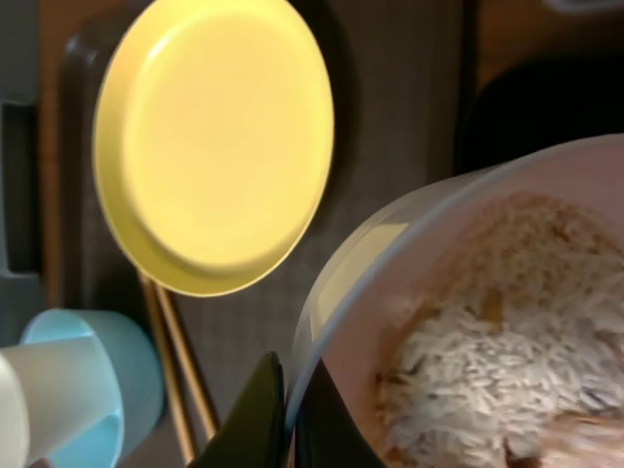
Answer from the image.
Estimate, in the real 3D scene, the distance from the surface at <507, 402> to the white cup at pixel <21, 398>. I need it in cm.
The surface at <507, 402> and the white cup at pixel <21, 398> sit about 25.1 cm from each other.

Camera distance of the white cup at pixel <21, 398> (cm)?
The camera sees the white cup at pixel <21, 398> at a depth of 23.1 cm.

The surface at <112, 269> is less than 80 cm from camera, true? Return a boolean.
True

